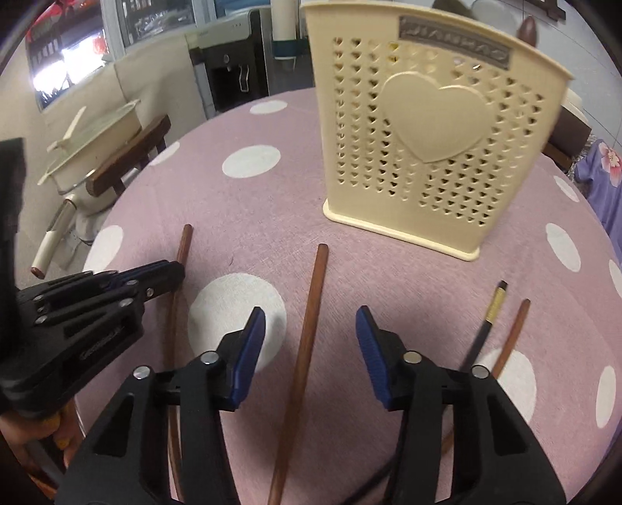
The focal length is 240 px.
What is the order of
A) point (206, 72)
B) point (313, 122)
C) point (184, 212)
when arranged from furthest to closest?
1. point (206, 72)
2. point (313, 122)
3. point (184, 212)

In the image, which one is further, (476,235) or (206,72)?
(206,72)

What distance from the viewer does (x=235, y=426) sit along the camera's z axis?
101 mm

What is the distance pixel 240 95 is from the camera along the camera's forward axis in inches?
28.19

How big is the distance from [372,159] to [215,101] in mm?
975

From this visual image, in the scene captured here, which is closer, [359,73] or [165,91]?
[359,73]

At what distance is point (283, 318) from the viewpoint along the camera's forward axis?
0.141 m

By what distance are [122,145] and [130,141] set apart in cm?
2.7

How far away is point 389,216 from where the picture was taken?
163mm

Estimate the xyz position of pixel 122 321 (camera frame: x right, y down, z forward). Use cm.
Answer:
(-8.5, 3.2, 8.0)

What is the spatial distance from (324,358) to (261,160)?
0.704ft

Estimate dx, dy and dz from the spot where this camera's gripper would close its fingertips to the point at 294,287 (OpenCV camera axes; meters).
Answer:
(-0.011, -0.013, 0.025)

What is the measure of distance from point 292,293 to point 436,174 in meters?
0.115

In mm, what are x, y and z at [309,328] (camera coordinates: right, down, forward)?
(-1, 44, 133)

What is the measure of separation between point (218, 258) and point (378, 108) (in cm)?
14.8

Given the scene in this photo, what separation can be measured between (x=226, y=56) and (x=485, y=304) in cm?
92.8

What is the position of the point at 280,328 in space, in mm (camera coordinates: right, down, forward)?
(-18, 46, 137)

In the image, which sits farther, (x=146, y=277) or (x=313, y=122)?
(x=313, y=122)

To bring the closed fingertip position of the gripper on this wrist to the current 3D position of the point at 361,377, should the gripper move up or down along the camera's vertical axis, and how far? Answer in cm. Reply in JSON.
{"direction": "down", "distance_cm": 3.3}

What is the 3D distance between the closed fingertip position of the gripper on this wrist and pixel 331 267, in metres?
0.043

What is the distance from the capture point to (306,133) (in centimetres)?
28.6

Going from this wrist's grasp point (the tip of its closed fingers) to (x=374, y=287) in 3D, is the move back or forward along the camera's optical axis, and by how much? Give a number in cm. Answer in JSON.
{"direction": "forward", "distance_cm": 2.1}

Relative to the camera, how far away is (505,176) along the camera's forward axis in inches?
3.76

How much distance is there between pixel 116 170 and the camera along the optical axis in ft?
0.994

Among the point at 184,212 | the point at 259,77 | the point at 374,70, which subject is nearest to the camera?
the point at 374,70

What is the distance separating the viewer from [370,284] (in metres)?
0.151

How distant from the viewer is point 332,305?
14.5 centimetres
